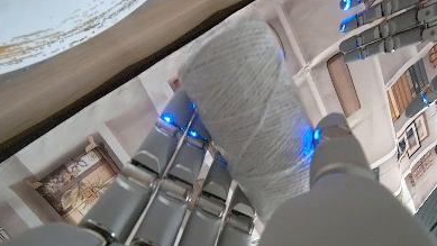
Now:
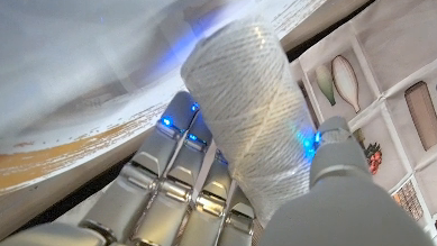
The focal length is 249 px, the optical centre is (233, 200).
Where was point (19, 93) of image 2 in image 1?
out of view
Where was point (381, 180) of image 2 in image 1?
hidden
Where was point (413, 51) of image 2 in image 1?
[332, 23]
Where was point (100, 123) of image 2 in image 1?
out of view
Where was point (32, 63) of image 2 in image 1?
out of view
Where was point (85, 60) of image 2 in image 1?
out of view
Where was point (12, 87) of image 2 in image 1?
out of view
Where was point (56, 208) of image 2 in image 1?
out of view
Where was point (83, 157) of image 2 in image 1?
out of view
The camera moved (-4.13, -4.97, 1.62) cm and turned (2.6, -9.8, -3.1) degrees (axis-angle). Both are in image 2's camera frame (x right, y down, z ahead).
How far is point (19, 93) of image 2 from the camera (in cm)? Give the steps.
In image 1: out of view, so can't triangulate
Depth by eye ≈ 8.9 cm
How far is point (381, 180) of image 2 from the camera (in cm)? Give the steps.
In image 1: hidden, so can't triangulate
Depth by eye ≈ 63.0 cm
